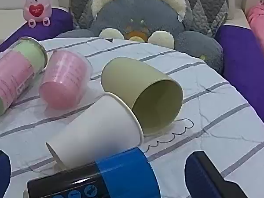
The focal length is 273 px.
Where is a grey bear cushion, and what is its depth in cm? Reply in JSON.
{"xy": [141, 20], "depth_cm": 93.5}
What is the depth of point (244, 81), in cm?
64.7
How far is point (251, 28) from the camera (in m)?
0.939
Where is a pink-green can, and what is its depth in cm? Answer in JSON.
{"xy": [7, 75], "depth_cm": 37.0}
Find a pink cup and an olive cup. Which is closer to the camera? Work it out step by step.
Pink cup: at (62, 78), depth ≈ 36.0 cm
Olive cup: at (141, 91), depth ≈ 29.3 cm
Comparison: 29.3 < 36.0
Closer to the camera: olive cup
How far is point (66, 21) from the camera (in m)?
1.084
